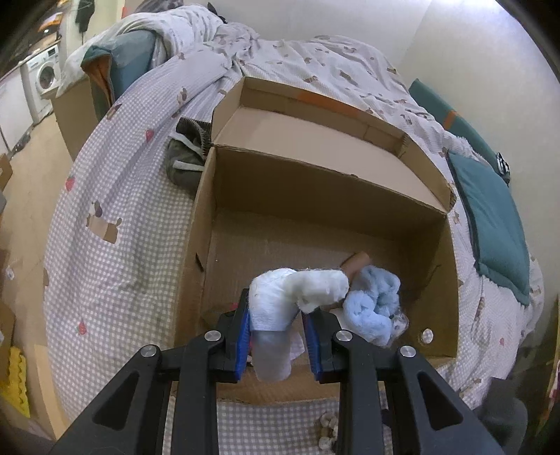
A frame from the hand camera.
Query: For the log: distance between the brown cardboard tube at pixel (356, 263) and the white soft roll at pixel (294, 296)? Give it in centimetres. Reply in plain English.
Result: Straight line: 18.8 cm.
Query: what is distance of the dark green garment at pixel (185, 157) to the camera
Give it in centimetres. Reply in plain English.
Result: I'd estimate 27.3 cm.
Query: Work out how far the open cardboard box at pixel (315, 185) is from the dark green garment at pixel (185, 157). Give it in centimetres. Reply in plain English.
Result: Looks like 19.6 cm.
Query: Is the surface at (378, 200) or is the white soft roll at pixel (294, 296) the farther one from the camera? Reply in plain English.
Result: The surface at (378, 200) lies farther out.
Query: which of the open cardboard box at pixel (315, 185) and the brown cardboard tube at pixel (356, 263) does the camera see from farther away
Reply in plain English.
Result: That would be the brown cardboard tube.
